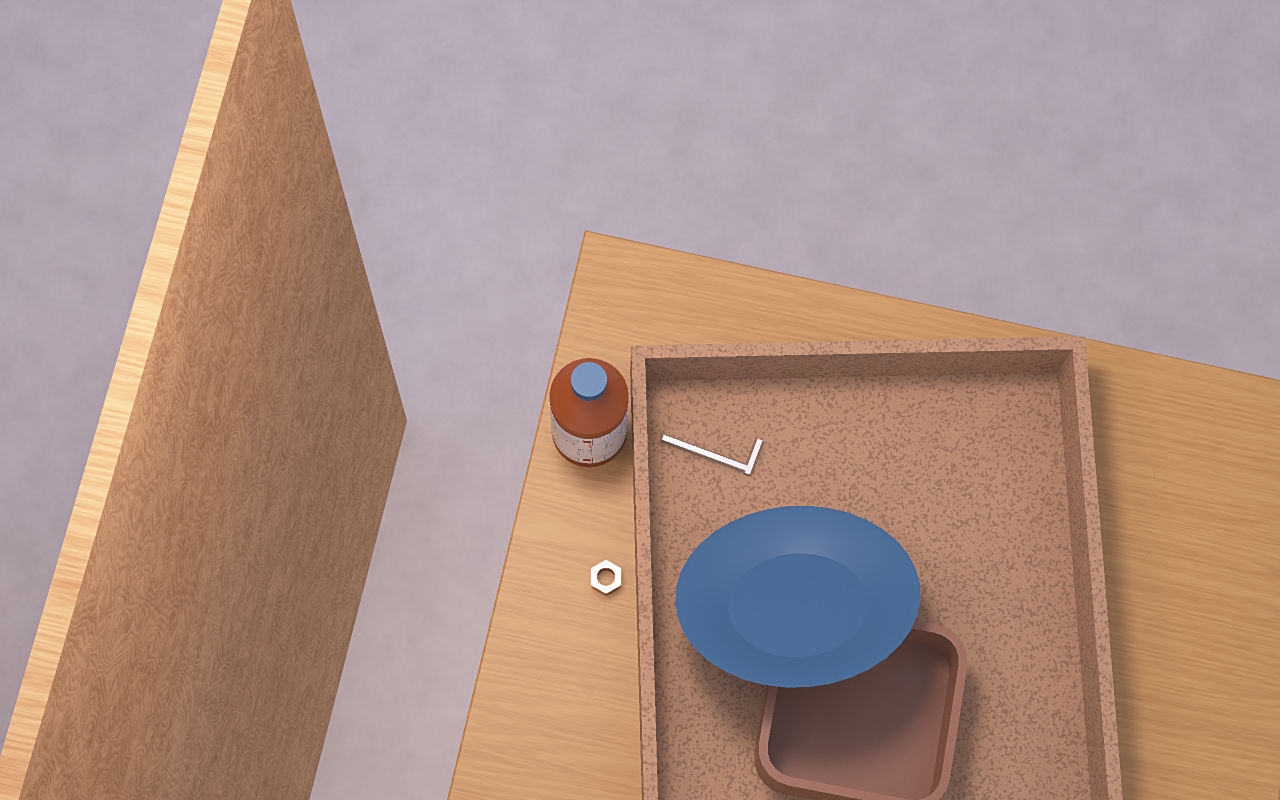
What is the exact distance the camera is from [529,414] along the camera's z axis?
310.6 centimetres

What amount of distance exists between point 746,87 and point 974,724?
4.375ft

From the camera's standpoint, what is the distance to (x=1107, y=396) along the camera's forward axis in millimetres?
2198

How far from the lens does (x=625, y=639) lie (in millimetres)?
2129

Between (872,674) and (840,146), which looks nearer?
(872,674)

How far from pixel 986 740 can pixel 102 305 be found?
1492mm

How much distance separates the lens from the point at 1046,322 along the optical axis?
3.153 m

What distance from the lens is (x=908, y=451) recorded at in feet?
7.145

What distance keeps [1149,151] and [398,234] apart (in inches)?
39.43

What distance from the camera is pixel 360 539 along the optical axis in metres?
2.919

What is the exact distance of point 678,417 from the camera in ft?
7.160

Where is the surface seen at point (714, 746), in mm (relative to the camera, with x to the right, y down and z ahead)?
(65, 301, 2102)

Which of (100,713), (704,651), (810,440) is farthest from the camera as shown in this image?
(810,440)

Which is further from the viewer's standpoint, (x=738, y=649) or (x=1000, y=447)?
(x=1000, y=447)

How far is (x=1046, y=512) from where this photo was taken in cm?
216.5

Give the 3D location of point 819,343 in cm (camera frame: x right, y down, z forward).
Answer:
(15.8, -5.0, 212.9)

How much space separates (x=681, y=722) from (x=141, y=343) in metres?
0.645
